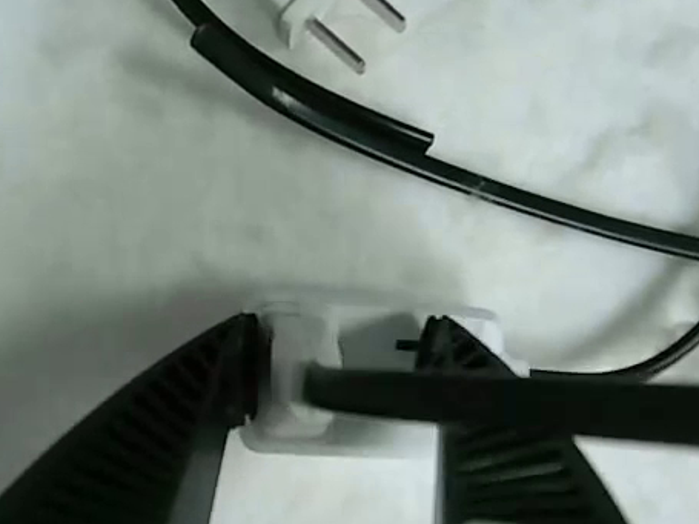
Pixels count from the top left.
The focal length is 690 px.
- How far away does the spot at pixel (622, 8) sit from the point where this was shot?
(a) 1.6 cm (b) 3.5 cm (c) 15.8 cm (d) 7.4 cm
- (c)
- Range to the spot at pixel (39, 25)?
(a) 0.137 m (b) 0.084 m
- (a)
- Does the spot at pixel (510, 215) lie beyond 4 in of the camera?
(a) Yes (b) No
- (a)
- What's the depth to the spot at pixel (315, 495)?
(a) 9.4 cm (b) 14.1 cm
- (b)
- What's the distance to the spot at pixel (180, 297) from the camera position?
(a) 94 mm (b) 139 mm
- (b)
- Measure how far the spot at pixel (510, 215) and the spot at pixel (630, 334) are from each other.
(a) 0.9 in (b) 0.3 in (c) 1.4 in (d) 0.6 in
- (c)
